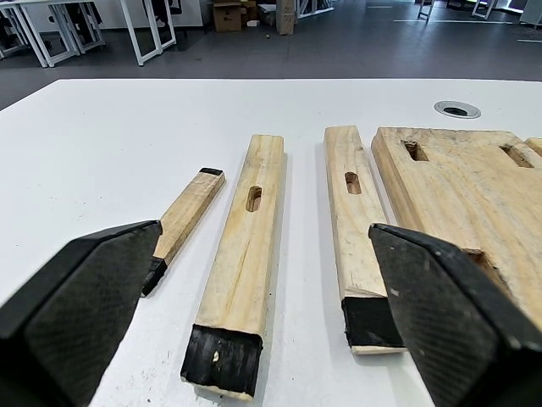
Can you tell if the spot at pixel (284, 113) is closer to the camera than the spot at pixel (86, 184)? no
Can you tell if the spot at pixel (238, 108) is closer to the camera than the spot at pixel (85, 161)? no
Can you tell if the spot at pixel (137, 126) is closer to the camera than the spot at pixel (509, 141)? no
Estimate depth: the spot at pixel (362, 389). Depth: 131 mm.
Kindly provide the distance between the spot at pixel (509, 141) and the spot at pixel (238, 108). Around 329 mm, point to point.
